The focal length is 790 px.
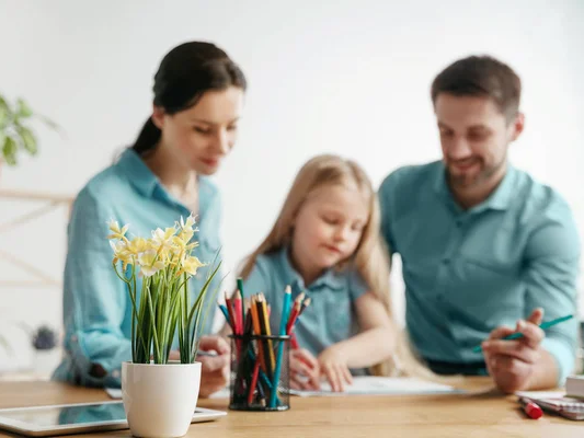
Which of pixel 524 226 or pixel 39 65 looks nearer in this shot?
pixel 524 226

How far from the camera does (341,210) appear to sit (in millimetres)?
1618

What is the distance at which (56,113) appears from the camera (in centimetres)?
335

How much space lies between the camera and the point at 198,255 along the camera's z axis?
1539mm

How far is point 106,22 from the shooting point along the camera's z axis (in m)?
3.30

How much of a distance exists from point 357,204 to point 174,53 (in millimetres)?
485

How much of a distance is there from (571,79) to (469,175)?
6.37 ft

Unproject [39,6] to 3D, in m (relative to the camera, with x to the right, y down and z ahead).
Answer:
(-1.08, -0.92, 3.39)

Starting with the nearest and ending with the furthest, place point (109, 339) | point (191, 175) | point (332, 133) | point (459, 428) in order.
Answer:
point (459, 428)
point (109, 339)
point (191, 175)
point (332, 133)

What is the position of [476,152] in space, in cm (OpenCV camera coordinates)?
(43, -15, 184)

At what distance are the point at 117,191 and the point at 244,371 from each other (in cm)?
52

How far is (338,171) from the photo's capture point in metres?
1.68

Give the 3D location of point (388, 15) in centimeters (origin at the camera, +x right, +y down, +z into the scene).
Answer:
(40, -84, 328)

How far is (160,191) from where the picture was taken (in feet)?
4.92

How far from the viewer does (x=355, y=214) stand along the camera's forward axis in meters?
1.64

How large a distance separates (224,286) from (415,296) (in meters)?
0.48

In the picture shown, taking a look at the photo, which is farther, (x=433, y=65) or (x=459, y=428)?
(x=433, y=65)

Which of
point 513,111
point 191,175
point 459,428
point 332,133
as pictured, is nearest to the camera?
point 459,428

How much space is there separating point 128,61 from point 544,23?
180 cm

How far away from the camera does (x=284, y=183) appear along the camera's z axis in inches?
115

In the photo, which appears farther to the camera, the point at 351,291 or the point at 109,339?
the point at 351,291

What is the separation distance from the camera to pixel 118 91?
3.30m

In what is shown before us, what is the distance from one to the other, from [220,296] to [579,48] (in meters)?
2.56
